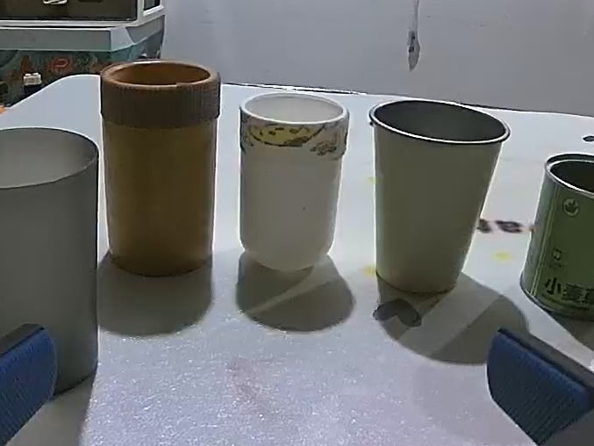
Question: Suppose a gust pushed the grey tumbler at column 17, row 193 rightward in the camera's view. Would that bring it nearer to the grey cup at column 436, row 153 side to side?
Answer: Yes

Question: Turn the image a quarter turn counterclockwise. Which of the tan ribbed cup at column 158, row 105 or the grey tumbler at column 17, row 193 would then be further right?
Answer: The grey tumbler

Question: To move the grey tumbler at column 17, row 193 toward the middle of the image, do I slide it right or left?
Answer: Right

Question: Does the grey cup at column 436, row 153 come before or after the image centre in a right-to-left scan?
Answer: Before

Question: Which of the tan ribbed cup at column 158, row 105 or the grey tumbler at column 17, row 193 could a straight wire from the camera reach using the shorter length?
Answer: The grey tumbler

